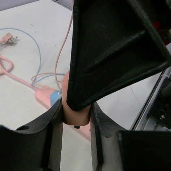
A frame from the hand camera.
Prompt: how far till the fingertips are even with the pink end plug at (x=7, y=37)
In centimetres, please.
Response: 33.7 cm in the pointing direction.

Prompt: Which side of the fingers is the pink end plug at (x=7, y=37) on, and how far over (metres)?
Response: That's 0.254 m to the left.

